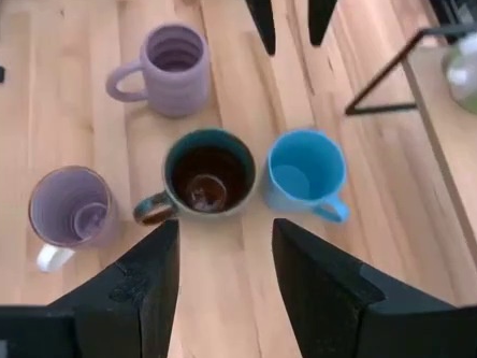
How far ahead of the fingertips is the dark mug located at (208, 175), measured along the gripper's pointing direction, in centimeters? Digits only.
33.5
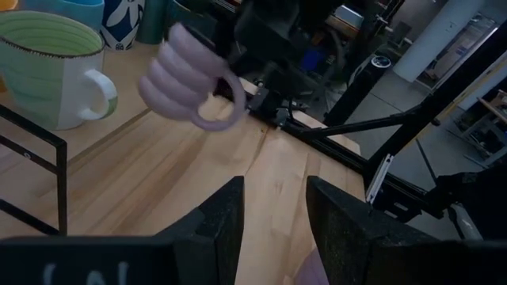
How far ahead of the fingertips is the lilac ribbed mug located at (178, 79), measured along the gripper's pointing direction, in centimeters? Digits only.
22.0
